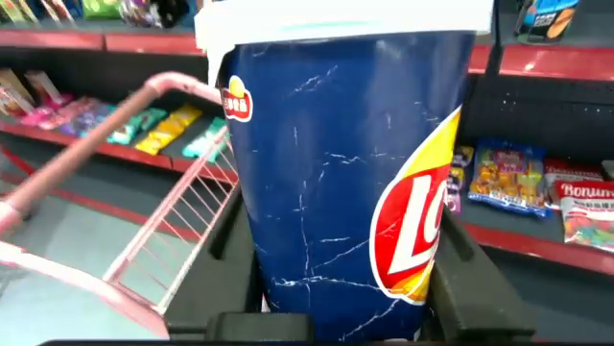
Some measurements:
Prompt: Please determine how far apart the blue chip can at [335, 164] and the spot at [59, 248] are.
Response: 1.99 m

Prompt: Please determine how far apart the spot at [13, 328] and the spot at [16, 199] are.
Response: 1.39 m

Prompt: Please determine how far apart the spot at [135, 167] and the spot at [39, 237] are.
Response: 0.61 m

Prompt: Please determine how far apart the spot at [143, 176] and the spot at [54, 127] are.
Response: 0.43 m

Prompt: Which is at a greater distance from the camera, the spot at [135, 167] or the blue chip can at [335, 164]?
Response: The spot at [135, 167]

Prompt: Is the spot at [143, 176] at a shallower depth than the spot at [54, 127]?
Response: No

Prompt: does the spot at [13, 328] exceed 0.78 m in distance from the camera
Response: Yes

